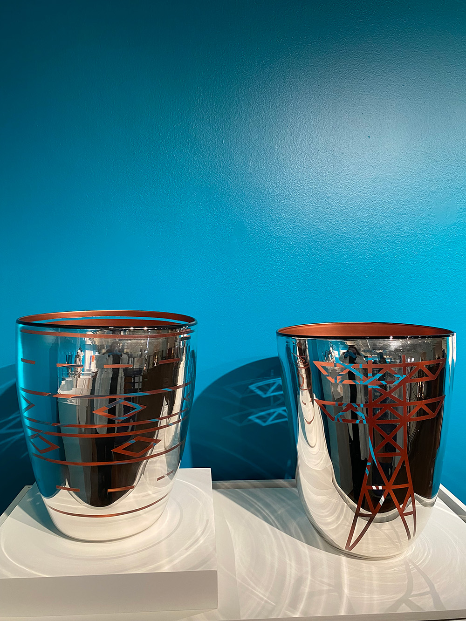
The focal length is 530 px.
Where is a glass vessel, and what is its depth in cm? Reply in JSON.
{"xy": [368, 427], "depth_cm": 64.3}
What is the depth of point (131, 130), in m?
0.90
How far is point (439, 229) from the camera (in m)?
0.95
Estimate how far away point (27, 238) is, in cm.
90.6
